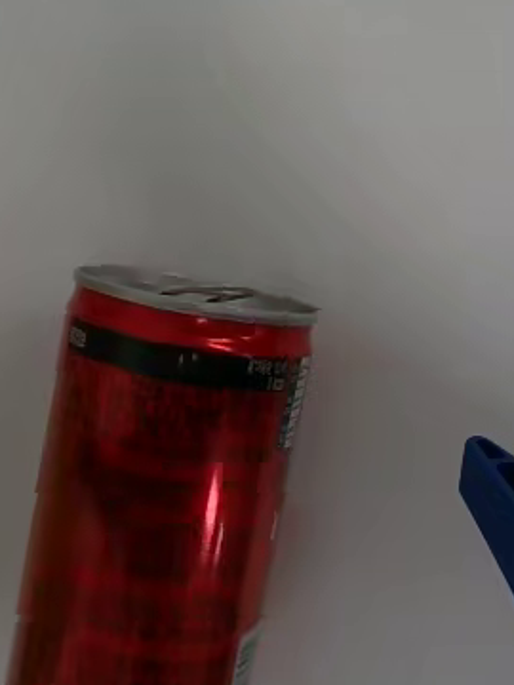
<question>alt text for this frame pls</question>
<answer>A shiny red drink can lies on a plain pale surface, with part of a blue object at the right edge.</answer>
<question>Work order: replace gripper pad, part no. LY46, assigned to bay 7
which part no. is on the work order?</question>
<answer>The part number is LY46.</answer>
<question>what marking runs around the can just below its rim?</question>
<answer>a black band with small pale print</answer>
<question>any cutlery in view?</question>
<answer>no, none visible</answer>
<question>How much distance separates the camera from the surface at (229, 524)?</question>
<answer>146 mm.</answer>
